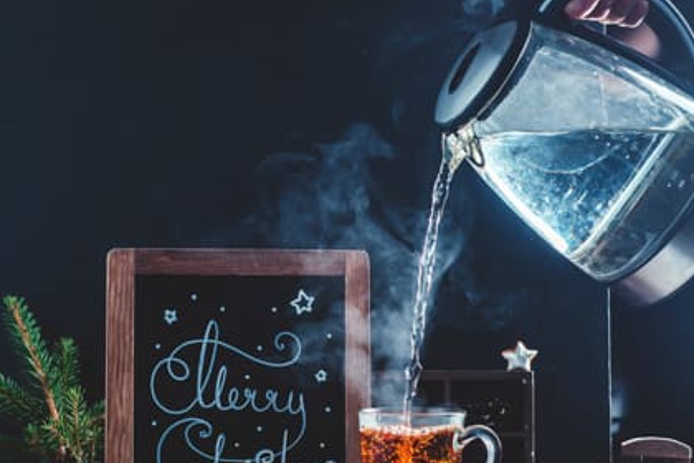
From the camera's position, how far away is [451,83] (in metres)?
1.11

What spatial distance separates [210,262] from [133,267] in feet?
0.31

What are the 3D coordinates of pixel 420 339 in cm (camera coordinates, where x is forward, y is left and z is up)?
(160, -11, -17)

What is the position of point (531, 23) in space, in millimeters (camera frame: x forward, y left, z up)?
(1033, -179, 202)

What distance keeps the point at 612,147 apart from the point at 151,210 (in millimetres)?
781

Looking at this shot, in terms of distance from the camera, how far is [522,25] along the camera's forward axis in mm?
1021

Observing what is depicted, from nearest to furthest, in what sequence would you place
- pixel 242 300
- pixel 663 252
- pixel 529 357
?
pixel 663 252, pixel 242 300, pixel 529 357

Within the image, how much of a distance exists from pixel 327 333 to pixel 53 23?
2.33 feet

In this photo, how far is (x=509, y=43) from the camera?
1.01m

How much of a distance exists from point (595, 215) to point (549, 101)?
13 cm

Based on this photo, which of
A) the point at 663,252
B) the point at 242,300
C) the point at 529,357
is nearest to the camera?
the point at 663,252

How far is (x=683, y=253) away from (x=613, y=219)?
0.27 ft

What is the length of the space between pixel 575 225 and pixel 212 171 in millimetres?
678

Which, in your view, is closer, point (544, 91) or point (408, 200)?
point (544, 91)

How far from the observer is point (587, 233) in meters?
1.11

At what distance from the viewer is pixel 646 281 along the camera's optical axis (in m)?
1.09

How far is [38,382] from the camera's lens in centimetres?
150

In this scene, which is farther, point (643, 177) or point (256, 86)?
point (256, 86)

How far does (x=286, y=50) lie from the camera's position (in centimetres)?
164

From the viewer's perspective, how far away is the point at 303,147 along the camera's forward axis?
1.62 m

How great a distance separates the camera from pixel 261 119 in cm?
162

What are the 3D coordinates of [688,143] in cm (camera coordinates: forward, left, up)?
(107, -35, 9)
